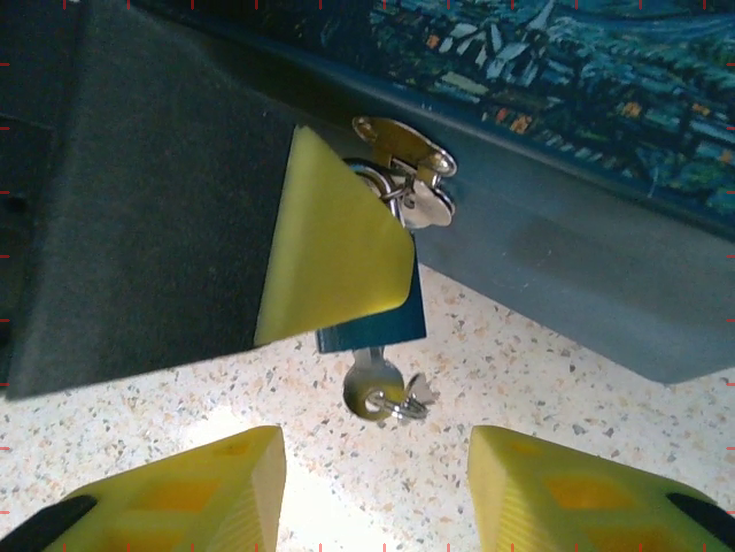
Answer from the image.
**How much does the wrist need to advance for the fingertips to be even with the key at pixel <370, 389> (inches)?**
0.4 inches

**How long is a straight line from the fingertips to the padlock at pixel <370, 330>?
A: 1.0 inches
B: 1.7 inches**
A

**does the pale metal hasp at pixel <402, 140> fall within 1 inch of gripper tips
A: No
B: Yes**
A

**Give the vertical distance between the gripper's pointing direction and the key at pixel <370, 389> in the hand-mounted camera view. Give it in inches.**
up 0.3 inches

